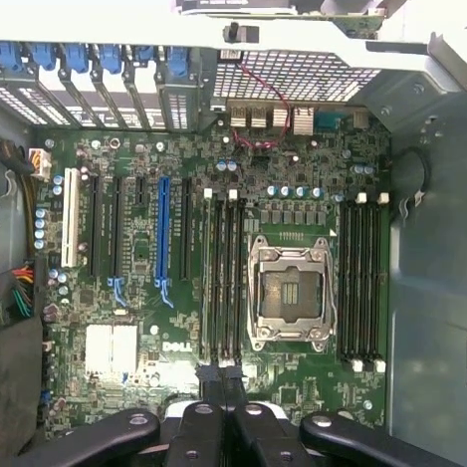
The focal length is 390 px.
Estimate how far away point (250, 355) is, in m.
0.355
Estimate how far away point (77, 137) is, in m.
0.358
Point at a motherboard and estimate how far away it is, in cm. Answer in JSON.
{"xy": [206, 248], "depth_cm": 35.6}
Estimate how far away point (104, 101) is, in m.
0.285
